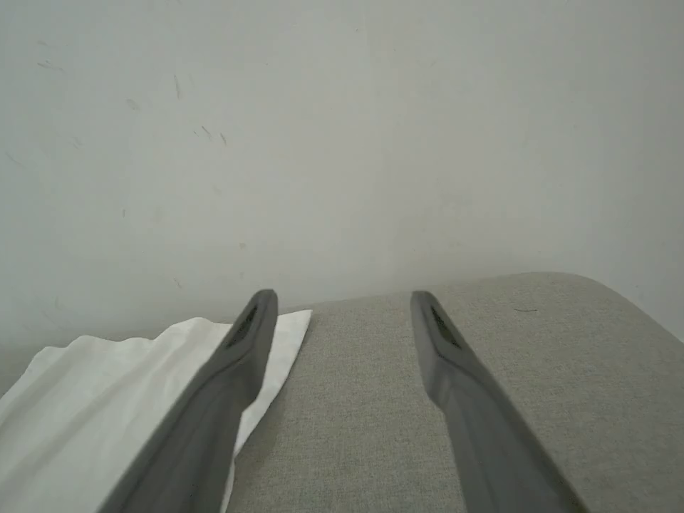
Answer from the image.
If I drew a straight line from pixel [483, 259] to pixel [253, 214], how long would it be in centimetres? Leave out the unit.
35.8
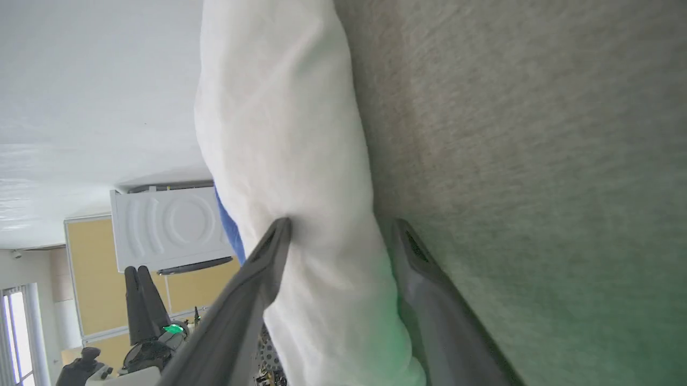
If I drew a straight line from pixel [552, 178] to pixel [592, 355], how long would it be in centimetres? Leave out the unit.
4.7
